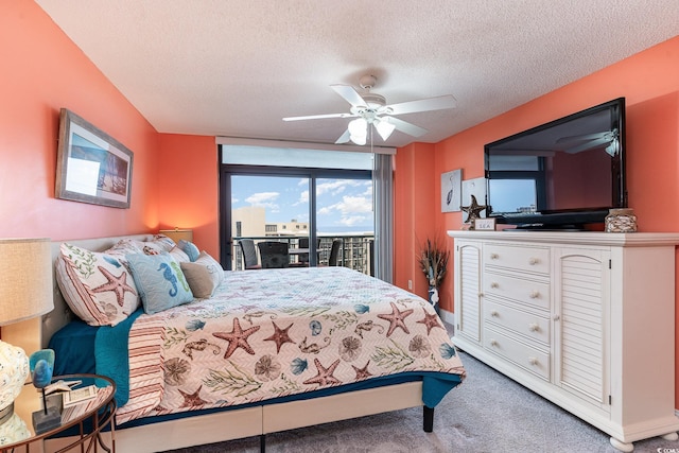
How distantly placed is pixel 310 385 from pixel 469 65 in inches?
91.6

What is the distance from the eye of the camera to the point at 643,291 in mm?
1853

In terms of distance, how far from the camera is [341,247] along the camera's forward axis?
5223mm

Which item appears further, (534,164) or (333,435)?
(534,164)

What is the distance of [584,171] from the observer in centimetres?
229

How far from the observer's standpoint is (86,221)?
2.23 m

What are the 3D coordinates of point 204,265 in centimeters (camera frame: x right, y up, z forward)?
(-91, -27, 220)

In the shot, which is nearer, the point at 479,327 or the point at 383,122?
the point at 383,122

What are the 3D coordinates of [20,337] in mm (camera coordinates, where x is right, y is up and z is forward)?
(-1343, -469, 1368)

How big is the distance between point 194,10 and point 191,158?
8.45 ft

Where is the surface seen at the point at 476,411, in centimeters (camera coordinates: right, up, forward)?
(91, -122, 215)

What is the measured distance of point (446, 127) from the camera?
3.79 meters

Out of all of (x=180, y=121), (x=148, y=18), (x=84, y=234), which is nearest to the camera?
(x=148, y=18)

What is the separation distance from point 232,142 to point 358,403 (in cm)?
336

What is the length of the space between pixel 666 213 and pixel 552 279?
751mm

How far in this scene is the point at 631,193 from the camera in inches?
86.5

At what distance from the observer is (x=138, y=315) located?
1667 mm

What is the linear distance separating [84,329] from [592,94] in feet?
11.7

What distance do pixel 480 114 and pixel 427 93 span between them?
2.79 feet

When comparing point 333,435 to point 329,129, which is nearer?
point 333,435

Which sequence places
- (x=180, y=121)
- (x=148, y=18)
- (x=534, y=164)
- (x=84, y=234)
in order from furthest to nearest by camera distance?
(x=180, y=121)
(x=534, y=164)
(x=84, y=234)
(x=148, y=18)

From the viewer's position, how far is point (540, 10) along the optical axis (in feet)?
5.61

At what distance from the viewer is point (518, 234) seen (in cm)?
249
